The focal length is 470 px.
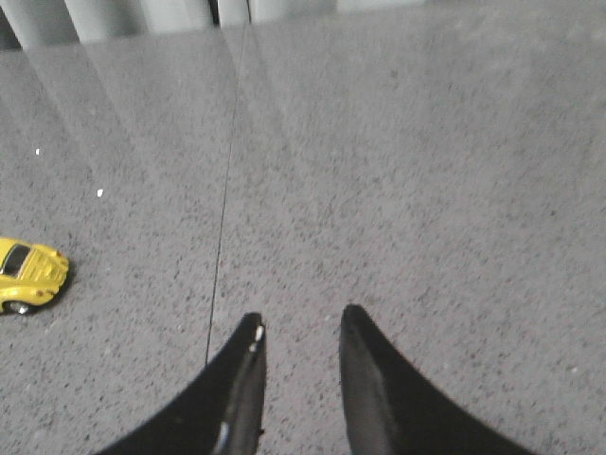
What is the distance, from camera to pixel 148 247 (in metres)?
0.347

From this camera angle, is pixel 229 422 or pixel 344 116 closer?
pixel 229 422

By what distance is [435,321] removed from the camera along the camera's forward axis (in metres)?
0.277

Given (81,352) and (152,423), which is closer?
(152,423)

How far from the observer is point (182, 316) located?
11.79 inches

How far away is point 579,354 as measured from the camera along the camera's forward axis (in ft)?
0.834

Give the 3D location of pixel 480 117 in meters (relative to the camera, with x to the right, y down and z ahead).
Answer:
(0.160, -0.088, 0.417)

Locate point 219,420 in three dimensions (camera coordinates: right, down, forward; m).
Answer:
(-0.012, 0.030, 0.069)

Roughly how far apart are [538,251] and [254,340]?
26.6 centimetres

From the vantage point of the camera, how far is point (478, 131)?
15.85 inches

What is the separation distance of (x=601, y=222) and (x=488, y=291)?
101mm

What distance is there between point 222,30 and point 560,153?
43.9cm

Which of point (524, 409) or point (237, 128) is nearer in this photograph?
point (524, 409)

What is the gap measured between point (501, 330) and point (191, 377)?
17.9 centimetres

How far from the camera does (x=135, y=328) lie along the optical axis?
297mm

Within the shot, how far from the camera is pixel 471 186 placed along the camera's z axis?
0.355 m

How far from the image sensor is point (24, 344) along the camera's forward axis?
29.8cm

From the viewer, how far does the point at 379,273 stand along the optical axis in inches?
12.05

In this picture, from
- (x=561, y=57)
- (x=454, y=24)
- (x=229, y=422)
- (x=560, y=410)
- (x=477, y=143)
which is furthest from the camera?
(x=454, y=24)

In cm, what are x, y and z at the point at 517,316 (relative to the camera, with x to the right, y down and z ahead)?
(12.7, 5.8, 27.4)

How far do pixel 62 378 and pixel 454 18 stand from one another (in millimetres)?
548

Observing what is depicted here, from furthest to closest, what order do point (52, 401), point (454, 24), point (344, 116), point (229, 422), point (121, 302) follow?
1. point (454, 24)
2. point (344, 116)
3. point (121, 302)
4. point (52, 401)
5. point (229, 422)

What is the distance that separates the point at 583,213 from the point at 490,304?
0.107 m
